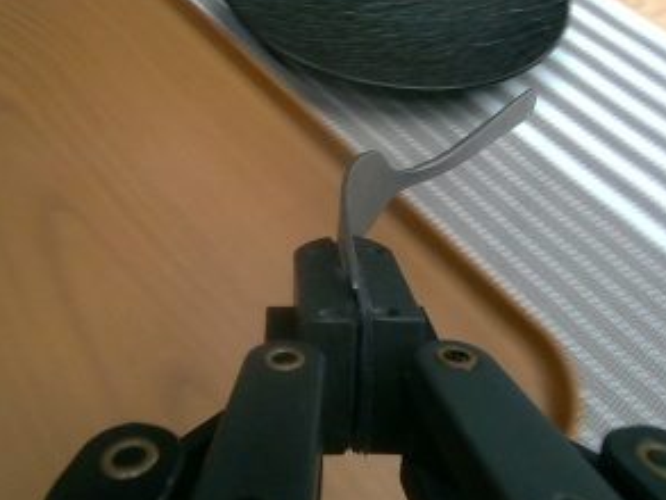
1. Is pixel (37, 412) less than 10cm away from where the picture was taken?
No
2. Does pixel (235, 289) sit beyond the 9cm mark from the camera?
Yes
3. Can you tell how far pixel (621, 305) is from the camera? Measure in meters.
Roughly 0.224m
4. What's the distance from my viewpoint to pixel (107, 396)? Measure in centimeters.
Roughly 17.3cm
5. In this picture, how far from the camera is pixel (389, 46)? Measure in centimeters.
Roughly 27.3cm
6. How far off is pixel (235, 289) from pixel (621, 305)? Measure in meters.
Roughly 0.167m
